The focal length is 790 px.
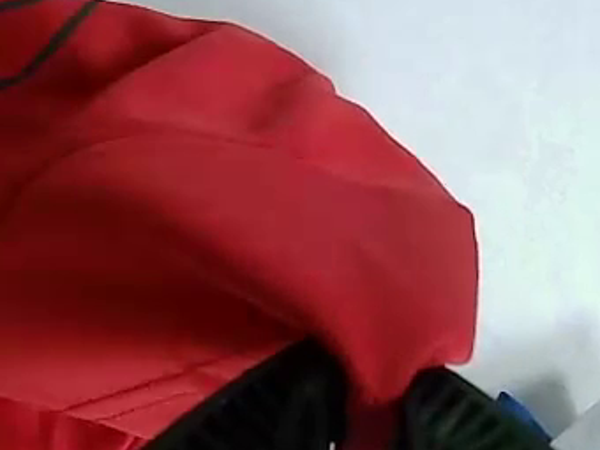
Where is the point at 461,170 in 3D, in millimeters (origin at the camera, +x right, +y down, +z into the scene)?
(57, -20, 280)

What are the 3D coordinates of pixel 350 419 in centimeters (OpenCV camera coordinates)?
(0.8, 3.2, 13.0)

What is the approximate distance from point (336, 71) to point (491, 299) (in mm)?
97

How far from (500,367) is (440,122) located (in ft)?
0.298

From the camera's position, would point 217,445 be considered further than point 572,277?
No

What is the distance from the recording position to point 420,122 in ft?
0.911

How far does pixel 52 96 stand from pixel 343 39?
0.107 meters

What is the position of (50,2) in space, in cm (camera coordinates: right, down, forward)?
(-6.2, -5.5, 21.1)

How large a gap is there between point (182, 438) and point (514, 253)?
0.652 feet

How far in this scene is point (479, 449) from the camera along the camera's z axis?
104 mm

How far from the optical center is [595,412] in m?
0.251

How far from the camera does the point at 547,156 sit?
28.7 cm

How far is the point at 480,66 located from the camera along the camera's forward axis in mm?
284

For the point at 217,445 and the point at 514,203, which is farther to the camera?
the point at 514,203

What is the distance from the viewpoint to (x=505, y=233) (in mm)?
282

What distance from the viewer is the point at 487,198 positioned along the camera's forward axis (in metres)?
0.281

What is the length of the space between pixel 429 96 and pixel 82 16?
12.1cm

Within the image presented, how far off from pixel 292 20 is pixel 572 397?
16.8 cm

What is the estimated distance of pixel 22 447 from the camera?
0.214 metres

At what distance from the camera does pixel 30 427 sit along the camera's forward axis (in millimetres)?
214
